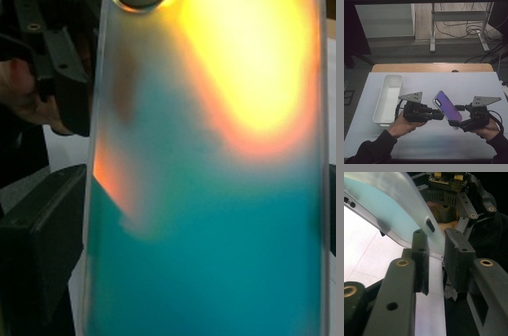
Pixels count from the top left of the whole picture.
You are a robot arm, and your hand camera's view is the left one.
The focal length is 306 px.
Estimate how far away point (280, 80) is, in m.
0.081
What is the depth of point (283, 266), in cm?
7.6
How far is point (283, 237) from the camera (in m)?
0.077
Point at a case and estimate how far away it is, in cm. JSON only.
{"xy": [208, 175], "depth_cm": 8.0}
